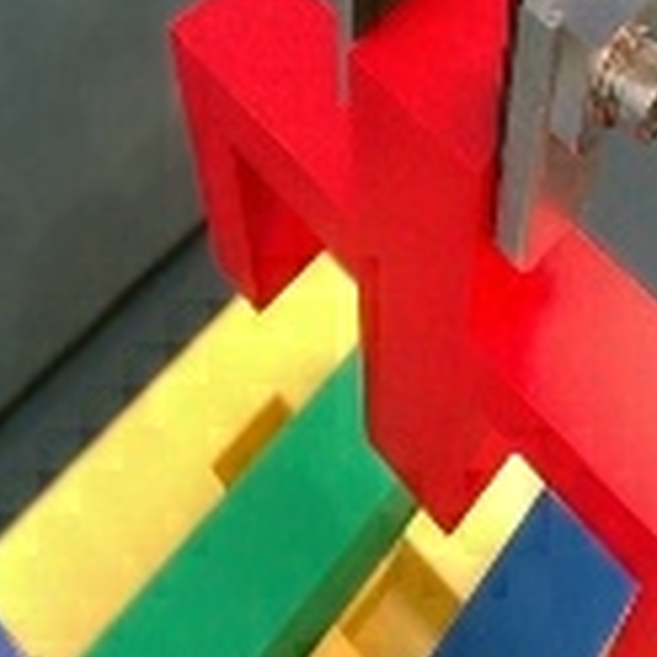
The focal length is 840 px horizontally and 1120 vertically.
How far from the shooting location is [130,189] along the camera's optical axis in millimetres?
395

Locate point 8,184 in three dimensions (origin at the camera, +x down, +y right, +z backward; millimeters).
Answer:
(-46, -136, -370)

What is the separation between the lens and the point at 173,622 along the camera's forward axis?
24.6cm

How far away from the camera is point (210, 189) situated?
22.9 cm

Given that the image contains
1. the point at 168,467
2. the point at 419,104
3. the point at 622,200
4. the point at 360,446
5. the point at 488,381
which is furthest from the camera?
the point at 622,200

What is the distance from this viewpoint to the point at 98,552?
0.287 meters

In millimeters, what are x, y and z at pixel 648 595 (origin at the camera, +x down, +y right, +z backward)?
(36, 58, -147)

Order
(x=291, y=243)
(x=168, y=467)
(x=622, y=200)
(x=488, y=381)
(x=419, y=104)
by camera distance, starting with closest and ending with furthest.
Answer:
(x=419, y=104) → (x=488, y=381) → (x=291, y=243) → (x=168, y=467) → (x=622, y=200)

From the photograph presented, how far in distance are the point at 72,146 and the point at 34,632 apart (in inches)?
6.73

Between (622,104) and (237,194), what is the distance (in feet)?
0.411

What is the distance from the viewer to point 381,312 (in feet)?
0.595

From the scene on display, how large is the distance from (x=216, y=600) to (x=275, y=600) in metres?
0.017

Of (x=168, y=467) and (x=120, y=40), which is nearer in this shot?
(x=168, y=467)

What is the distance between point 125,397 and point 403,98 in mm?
264

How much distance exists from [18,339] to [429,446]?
239 millimetres

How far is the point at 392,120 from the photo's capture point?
14.4 centimetres

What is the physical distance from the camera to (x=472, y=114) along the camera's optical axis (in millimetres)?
137

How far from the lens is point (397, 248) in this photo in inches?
6.42

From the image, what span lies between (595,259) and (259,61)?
3.26 inches

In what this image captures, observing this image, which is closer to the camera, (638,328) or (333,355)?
(638,328)

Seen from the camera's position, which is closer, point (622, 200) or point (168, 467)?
point (168, 467)

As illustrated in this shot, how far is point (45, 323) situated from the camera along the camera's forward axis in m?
0.379

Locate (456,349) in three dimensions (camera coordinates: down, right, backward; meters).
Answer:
(0.003, 0.025, -0.163)
